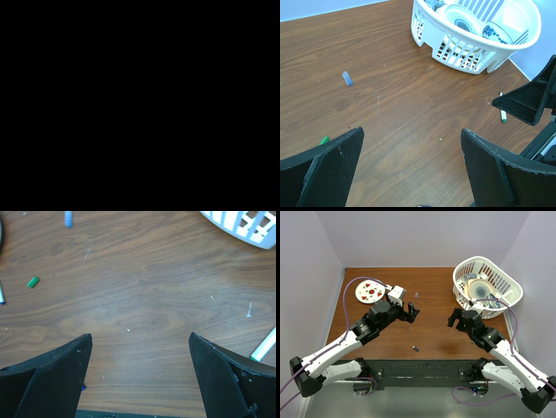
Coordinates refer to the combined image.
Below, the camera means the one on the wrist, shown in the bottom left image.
fingers to the green-tipped pen @ (263,346) how far
Reply in plain English. Measured at the fingertips, my distance to the green-tipped pen @ (263,346) is 22.2 cm.
Could you work out how far sideways the hand has to go to line up with the green cap @ (32,282)? Reply in plain English. The left/right displacement of the green cap @ (32,282) relative to the tool tip is 26.6 cm left.
How distant is the blue cap @ (68,218) from the gripper fingertips? Reply in plain English. The blue cap @ (68,218) sits 37.6 cm from the gripper's fingertips.
How far should the end effector advance along its axis to be level with the green cap @ (32,282)? Reply in plain English. To be level with the green cap @ (32,282), the gripper must still advance 24.8 cm.
